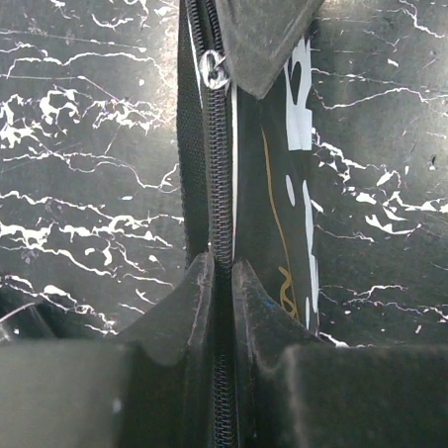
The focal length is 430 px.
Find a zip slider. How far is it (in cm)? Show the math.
Location: (212, 59)
Opposite edges: (208, 50), (218, 89)
Span in pixels = sqrt((218 - 208)^2 + (89 - 50)^2) = 40 px
Real span ≈ 1.3 cm
Depth = focal length * real span / span in pixels = 430 * 1.3 / 40 = 14.0 cm
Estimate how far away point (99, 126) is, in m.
0.388
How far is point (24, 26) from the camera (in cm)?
39.5
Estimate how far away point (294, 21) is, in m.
0.122
